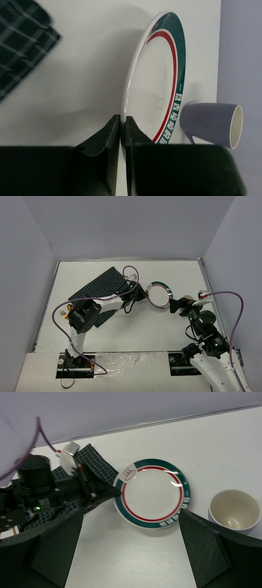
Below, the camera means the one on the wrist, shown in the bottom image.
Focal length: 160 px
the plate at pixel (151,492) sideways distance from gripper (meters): right by 0.058
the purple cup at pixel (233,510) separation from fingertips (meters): 0.285
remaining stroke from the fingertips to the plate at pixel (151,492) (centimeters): 19.3
